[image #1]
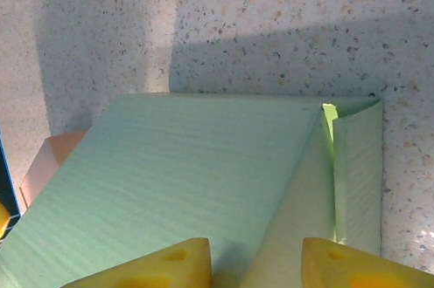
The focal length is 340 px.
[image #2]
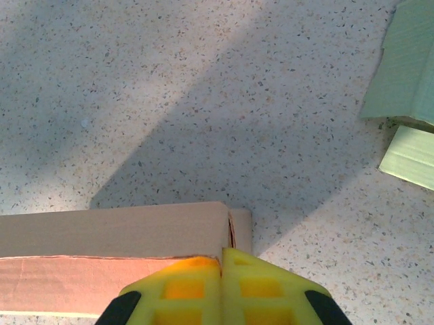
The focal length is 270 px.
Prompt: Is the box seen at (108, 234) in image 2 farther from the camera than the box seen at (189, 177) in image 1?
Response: no

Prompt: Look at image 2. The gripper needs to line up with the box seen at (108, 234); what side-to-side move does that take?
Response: 4.5cm left

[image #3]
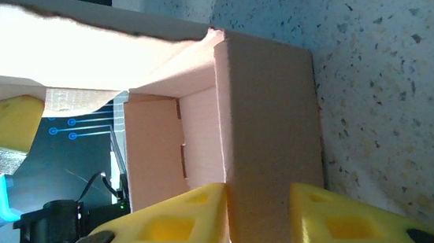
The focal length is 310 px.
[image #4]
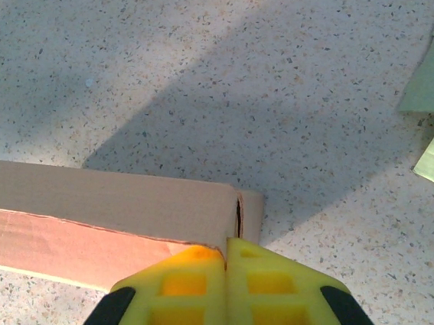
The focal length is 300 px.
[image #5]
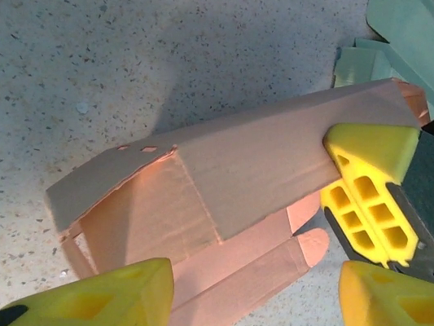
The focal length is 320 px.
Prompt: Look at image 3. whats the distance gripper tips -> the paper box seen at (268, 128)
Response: 2.2cm

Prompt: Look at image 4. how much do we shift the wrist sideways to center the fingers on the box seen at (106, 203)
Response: 4.4cm left

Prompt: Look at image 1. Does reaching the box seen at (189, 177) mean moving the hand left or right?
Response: left

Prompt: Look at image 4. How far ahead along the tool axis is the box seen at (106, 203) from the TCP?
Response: 2.1cm

